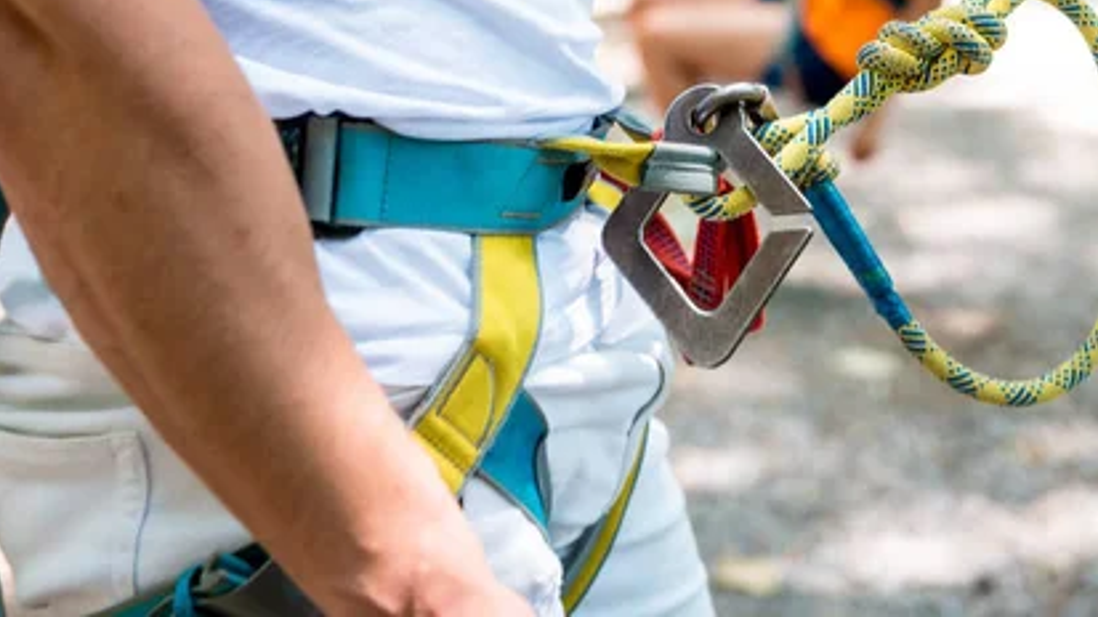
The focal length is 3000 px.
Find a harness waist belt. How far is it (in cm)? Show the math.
Position in the image: (429, 179)
Edges: (293, 166), (583, 192)
Size in the image = √((583 − 293)² + (192 − 166)²) = 291 px
Physical size ≈ 12.6 cm
Distance from the camera = focal length × physical size ÷ size in the image = 3000 × 12.6 ÷ 291 = 129.9 cm
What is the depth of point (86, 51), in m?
1.123
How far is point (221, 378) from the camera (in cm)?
114.4
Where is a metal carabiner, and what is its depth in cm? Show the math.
Position in the image: (759, 269)
Edges: (695, 363), (732, 86)
Size in the image = √((732 − 695)² + (363 − 86)²) = 279 px
Physical size ≈ 12.5 cm
Distance from the camera = focal length × physical size ÷ size in the image = 3000 × 12.5 ÷ 279 = 134.4 cm
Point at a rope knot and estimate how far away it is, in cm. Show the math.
Position in the image: (934, 49)
Edges: (860, 67), (1006, 27)
Size in the image = √((1006 − 860)² + (67 − 27)²) = 151 px
Physical size ≈ 7.1 cm
Distance from the camera = focal length × physical size ÷ size in the image = 3000 × 7.1 ÷ 151 = 141.1 cm
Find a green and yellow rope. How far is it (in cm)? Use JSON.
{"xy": [974, 57], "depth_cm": 142.3}
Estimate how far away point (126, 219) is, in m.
1.133
